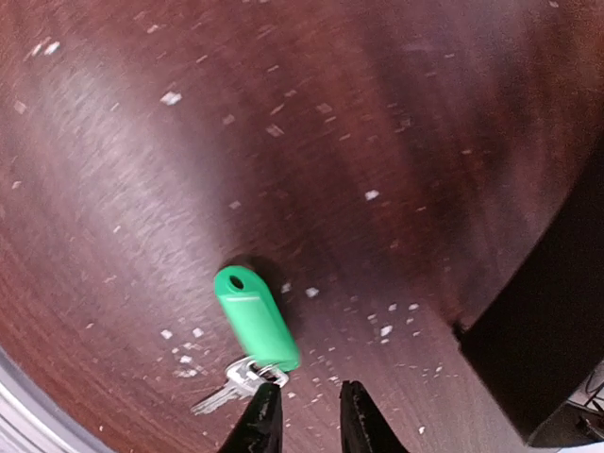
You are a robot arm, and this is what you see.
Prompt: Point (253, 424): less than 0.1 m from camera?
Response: Yes

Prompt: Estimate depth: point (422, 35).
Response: Roughly 9.0 cm from the viewpoint.

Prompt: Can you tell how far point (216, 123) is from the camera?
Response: 9.2 cm, roughly.

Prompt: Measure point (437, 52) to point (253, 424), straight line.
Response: Straight line: 12.5 cm.

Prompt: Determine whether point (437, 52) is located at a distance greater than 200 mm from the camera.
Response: No

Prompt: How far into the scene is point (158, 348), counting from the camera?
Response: Estimated at 11.7 cm.

